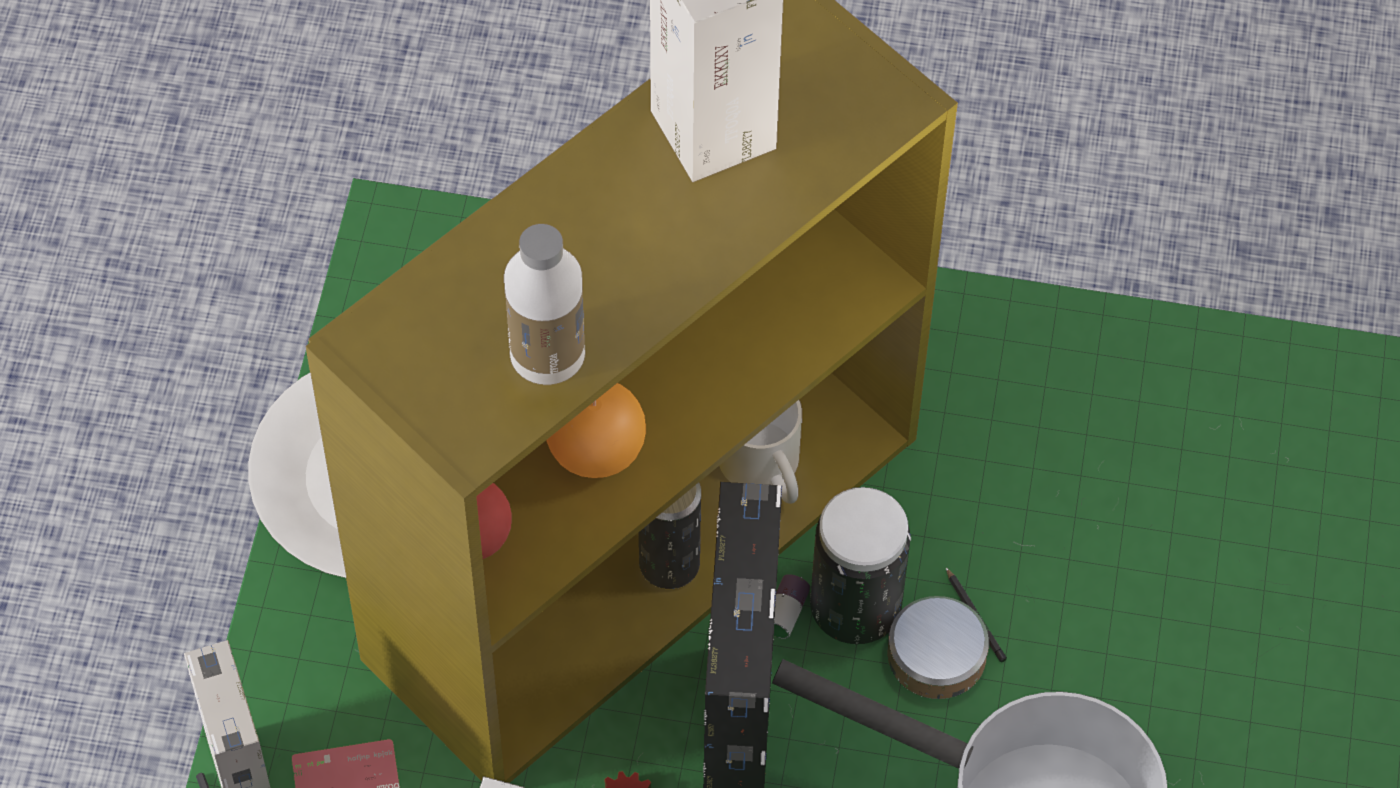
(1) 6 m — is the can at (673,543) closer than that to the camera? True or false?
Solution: true
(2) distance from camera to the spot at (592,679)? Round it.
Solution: ~2.9 m
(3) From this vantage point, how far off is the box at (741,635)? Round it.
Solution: ~2.6 m
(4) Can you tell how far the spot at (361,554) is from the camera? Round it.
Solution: ~2.7 m
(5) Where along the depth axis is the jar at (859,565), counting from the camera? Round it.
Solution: ~2.8 m
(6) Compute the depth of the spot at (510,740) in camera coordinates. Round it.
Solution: ~2.9 m
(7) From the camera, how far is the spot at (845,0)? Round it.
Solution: ~4.1 m
